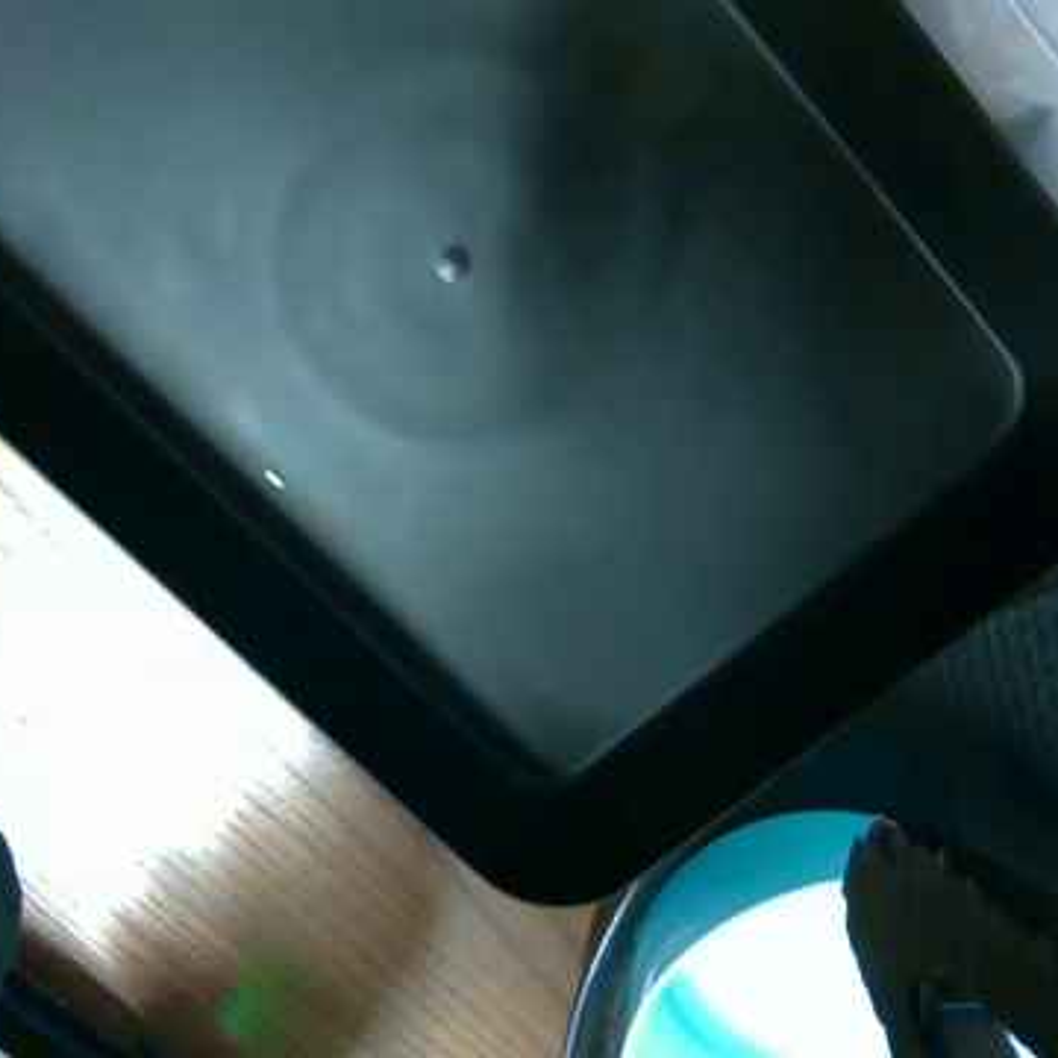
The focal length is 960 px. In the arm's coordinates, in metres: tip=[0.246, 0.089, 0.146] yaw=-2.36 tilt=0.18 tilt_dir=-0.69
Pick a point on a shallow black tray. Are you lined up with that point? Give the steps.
Shallow black tray: pixel (574, 636)
Spot straight below the gripper: (442, 493)
Gap right in the picture ≈ 0.036 m
Gap up in the picture ≈ -0.039 m
Picture right, in the arm's axes = (cos(yaw), sin(yaw)) = (cos(-2.36), sin(-2.36)) = (-0.710, -0.704)
Picture up, in the arm's axes = (-sin(yaw), cos(yaw)) = (0.704, -0.710)
Move = gap right × picture right + gap up × picture up = 0.036 × (-0.710, -0.704) + (-0.039) × (0.704, -0.710) = (-0.053, 0.002) m
Target = tip + move = (0.246, 0.089) + (-0.053, 0.002) = (0.193, 0.091) m
Distance to move = √((-0.053)² + 0.002²) = 0.053 m
Lined up (within 0.02 m)? 0.053 ≥ 0.02, so no
